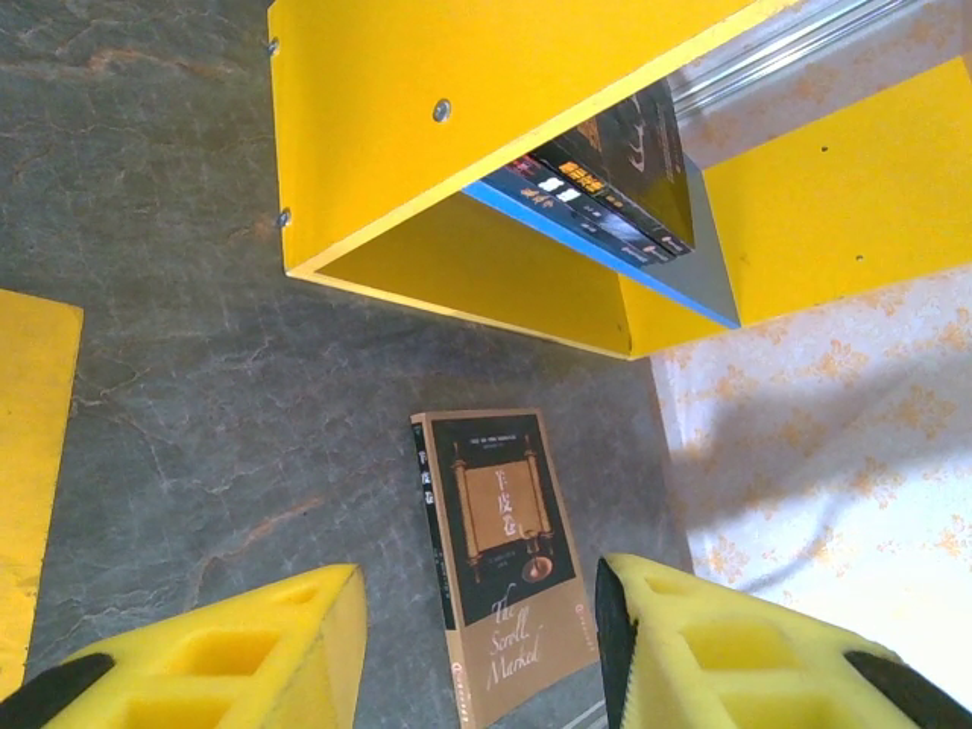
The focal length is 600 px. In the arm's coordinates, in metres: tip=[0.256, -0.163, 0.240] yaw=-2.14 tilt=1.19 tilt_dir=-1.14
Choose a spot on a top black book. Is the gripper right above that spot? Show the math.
Top black book: pixel (623, 155)
Where the gripper would land: (12, 623)
Error right in the picture ≈ 0.179 m
Error up in the picture ≈ 0.251 m
Picture right, in the arm's axes = (cos(yaw), sin(yaw)) = (cos(-2.14), sin(-2.14)) = (-0.539, -0.842)
Picture up, in the arm's axes = (-sin(yaw), cos(yaw)) = (0.842, -0.539)
Move = error right · picture right + error up · picture up = 0.179 · (-0.539, -0.842) + 0.251 · (0.842, -0.539) = (0.115, -0.286) m
Goal = tip + move = (0.256, -0.163) + (0.115, -0.286) = (0.371, -0.449) m
Distance to move = √(0.115² + (-0.286)²) = 0.308 m
Lined up (within 0.02 m)? 0.308 ≥ 0.02, so no
